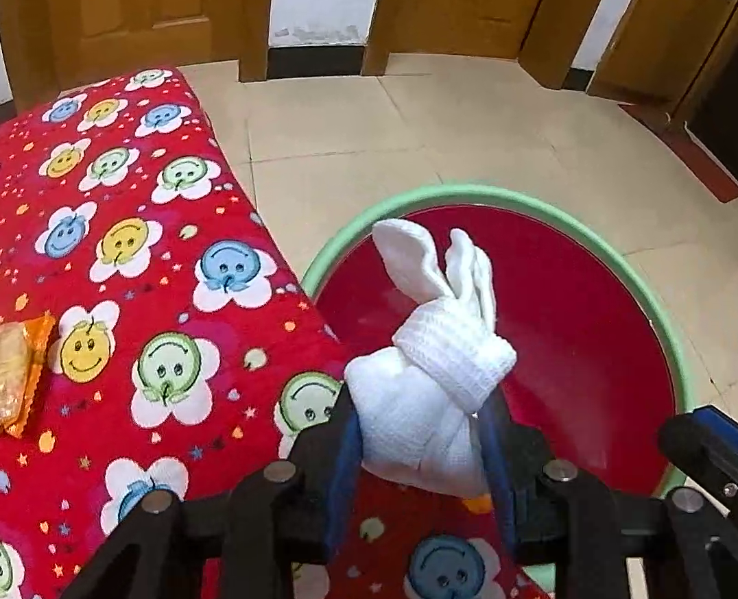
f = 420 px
Which is the far one, pixel (322, 535) or pixel (567, 38)? Answer in a sentence.
That would be pixel (567, 38).
Which is the far one, pixel (584, 73) or pixel (612, 1)? Answer in a sentence.
That would be pixel (584, 73).
Which is the far one, pixel (79, 238) or pixel (567, 465)? Answer in a sentence.
That would be pixel (79, 238).
distance camera pixel (357, 188)
Roughly is fine. Tell me briefly.
Close to 1.06 meters.
dist pixel (567, 465) to pixel (357, 188)? Roughly is fine. Tell me briefly.
1.04 meters
what's the real distance pixel (567, 38) to pixel (322, 535)
Roughly is fine. Tell me briefly.
Best guess: 2.03 meters.
